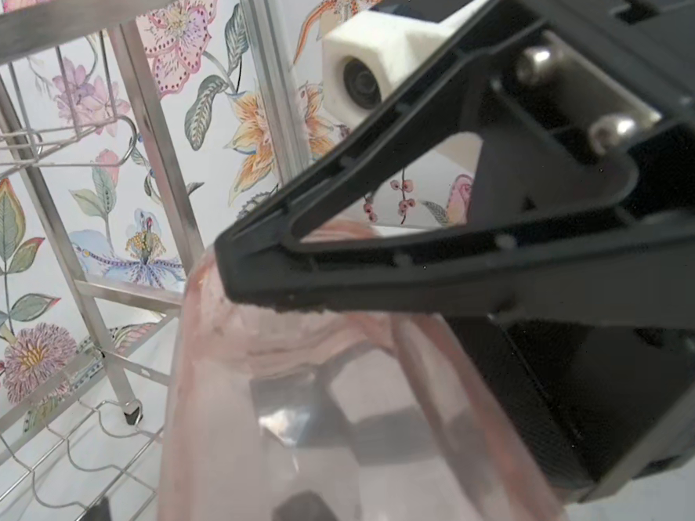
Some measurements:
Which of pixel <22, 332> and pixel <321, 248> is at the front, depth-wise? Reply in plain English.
Of pixel <321, 248> and pixel <22, 332>, the one nearer the lens is pixel <321, 248>.
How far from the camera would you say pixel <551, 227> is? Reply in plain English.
In camera coordinates, pixel <551, 227> has a depth of 9.2 centimeters.
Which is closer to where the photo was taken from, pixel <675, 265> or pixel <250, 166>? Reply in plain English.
Between pixel <675, 265> and pixel <250, 166>, the one more in the foreground is pixel <675, 265>.
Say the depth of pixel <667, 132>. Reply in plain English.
The range from the camera to pixel <667, 132> is 9.3 centimeters.
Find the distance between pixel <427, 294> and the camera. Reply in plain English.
The camera is separated from pixel <427, 294> by 9.4 centimeters.
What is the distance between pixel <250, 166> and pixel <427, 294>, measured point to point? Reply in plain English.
Pixel <250, 166> and pixel <427, 294> sit about 73.0 centimeters from each other.
